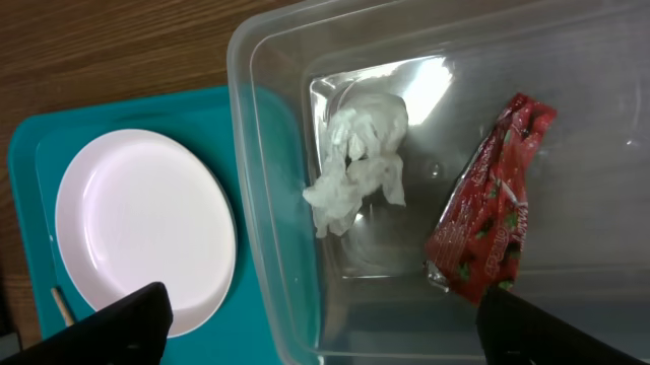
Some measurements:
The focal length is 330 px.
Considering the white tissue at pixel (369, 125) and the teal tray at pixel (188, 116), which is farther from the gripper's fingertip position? the teal tray
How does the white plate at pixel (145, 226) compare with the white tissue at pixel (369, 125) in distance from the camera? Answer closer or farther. farther
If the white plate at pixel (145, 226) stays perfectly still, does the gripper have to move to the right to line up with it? no
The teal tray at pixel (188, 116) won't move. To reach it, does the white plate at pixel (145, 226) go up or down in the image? up
